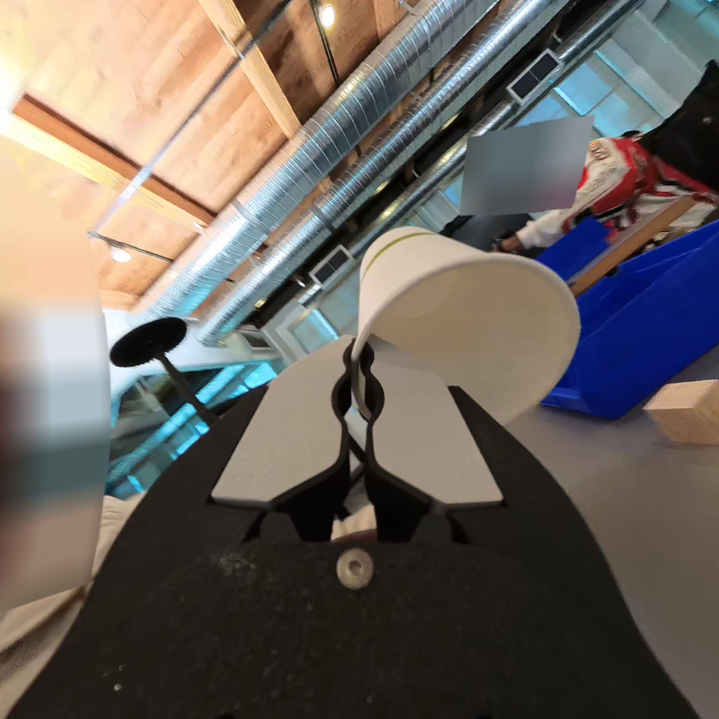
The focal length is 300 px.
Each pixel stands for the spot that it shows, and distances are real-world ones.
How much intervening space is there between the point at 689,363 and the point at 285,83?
342.6 centimetres

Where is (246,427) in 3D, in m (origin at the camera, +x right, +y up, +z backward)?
(-0.030, -0.018, -0.080)

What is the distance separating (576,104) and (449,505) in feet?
22.56

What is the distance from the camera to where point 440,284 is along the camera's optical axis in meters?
0.17

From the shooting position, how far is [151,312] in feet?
10.50

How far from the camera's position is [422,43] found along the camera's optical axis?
2.50 metres

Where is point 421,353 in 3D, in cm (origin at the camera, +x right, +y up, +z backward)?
(3.6, 0.4, -17.5)

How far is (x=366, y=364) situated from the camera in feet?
0.37

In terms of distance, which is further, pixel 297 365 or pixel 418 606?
pixel 297 365

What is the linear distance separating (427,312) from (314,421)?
0.11 m

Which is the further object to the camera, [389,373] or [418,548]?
[389,373]

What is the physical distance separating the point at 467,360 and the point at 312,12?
11.138 ft

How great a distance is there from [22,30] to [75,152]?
0.54m

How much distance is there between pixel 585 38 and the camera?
3965mm

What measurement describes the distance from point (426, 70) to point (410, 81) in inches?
7.29

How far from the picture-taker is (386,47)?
2464 mm

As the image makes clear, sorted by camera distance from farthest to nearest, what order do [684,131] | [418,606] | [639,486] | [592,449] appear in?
[684,131], [592,449], [639,486], [418,606]

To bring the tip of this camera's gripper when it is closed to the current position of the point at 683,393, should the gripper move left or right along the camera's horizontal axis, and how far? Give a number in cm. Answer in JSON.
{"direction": "right", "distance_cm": 28.9}

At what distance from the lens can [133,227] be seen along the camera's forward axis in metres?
2.75

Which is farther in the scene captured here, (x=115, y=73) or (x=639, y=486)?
(x=115, y=73)

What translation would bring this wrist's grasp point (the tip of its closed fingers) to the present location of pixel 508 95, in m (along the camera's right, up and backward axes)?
(2.047, 3.622, -4.003)

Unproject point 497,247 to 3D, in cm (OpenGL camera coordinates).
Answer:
(61.3, 49.6, -133.7)

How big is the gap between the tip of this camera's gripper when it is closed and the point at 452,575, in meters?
0.11

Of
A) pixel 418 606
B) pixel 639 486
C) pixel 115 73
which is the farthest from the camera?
pixel 115 73

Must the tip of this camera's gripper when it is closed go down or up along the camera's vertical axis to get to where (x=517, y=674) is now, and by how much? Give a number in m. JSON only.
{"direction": "down", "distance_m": 0.050}

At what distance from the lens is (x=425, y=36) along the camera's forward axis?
8.145ft

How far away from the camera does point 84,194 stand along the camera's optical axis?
2.29m
